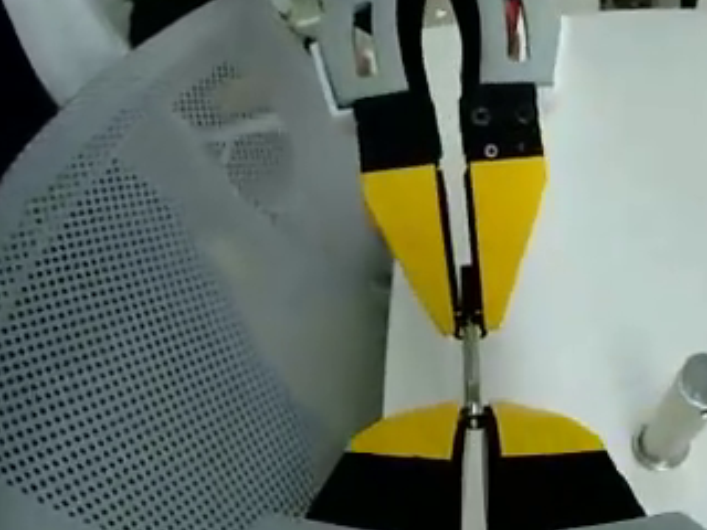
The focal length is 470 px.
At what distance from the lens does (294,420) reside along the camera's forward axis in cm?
21.3

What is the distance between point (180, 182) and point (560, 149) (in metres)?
0.245

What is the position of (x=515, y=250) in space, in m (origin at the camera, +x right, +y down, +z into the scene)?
(0.042, -0.003, 0.118)

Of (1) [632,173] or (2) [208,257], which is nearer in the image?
(2) [208,257]

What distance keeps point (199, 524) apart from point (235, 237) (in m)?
0.129

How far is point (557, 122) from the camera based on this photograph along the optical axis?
1.044 feet

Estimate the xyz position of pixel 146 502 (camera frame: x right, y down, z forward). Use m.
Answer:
(-0.080, 0.089, 0.148)

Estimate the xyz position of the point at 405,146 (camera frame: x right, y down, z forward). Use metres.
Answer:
(0.014, -0.032, 0.123)

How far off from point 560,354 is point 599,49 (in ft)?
1.123

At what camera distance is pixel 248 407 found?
0.198 m

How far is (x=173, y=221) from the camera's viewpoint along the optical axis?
0.641 feet

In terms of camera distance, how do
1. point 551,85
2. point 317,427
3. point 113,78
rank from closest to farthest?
point 551,85 → point 113,78 → point 317,427

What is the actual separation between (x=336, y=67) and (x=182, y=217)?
10.7 centimetres

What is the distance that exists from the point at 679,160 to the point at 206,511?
33.7 centimetres

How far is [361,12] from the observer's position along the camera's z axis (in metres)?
0.129

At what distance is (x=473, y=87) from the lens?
4.76 inches

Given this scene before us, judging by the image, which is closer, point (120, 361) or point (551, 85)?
point (551, 85)

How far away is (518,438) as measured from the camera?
0.095 meters

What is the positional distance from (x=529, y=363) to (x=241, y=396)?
0.129 m

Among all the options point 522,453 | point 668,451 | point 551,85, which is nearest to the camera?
point 522,453

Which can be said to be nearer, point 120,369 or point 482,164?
point 482,164

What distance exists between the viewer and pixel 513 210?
117mm

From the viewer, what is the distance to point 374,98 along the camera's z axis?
12.5cm
